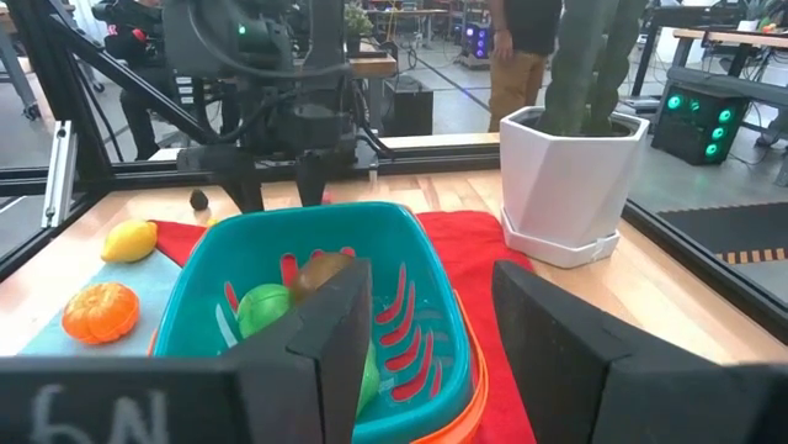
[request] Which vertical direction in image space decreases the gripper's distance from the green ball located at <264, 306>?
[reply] Down.
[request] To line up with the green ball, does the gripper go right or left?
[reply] Left.
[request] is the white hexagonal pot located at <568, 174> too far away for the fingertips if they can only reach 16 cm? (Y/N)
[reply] Y.
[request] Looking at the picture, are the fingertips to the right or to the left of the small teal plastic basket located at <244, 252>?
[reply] Right.
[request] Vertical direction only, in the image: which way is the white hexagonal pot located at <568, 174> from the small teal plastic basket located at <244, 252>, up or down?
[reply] Up.
